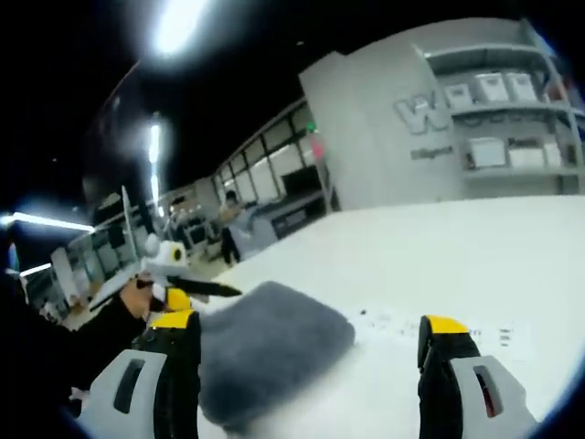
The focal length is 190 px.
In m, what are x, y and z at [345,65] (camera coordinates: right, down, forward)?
(0.600, -2.377, 2.030)

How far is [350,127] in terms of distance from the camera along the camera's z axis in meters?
2.596

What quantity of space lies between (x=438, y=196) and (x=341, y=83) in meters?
2.123

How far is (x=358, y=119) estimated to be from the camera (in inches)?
94.73

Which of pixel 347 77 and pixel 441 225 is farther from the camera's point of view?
pixel 347 77

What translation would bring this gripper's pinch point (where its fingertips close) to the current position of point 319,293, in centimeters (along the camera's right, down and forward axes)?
(1.7, 6.7, 22.3)

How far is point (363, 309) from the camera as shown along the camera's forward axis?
26.6 centimetres

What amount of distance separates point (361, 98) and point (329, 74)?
29.38 inches

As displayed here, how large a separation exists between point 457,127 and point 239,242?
10.778 ft

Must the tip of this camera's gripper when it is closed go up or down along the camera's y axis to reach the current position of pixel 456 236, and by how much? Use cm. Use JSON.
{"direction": "up", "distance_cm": 3.7}

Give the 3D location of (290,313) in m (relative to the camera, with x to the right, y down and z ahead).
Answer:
(-0.018, 0.105, 0.223)

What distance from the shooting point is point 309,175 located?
11.782 feet

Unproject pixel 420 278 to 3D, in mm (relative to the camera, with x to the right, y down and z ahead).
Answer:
(197, 85, 279)

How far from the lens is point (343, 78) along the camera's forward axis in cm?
220.1

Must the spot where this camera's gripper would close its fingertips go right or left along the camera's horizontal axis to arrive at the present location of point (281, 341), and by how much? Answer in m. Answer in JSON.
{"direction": "left", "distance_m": 0.037}

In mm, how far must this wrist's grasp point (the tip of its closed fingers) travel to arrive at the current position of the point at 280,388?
112

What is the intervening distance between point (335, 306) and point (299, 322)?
108 mm

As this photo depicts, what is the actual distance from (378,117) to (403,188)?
1.039 metres

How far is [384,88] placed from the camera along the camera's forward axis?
1.851 metres

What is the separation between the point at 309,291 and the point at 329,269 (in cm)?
8.5

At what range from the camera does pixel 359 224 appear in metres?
0.685

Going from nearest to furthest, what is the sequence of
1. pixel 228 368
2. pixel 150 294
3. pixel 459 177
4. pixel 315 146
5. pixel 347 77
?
pixel 228 368 < pixel 150 294 < pixel 459 177 < pixel 347 77 < pixel 315 146

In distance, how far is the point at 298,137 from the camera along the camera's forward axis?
3757mm

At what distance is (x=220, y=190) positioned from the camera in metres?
5.598

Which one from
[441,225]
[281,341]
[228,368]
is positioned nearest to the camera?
[228,368]

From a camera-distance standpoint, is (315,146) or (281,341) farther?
(315,146)

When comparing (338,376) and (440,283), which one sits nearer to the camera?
(338,376)
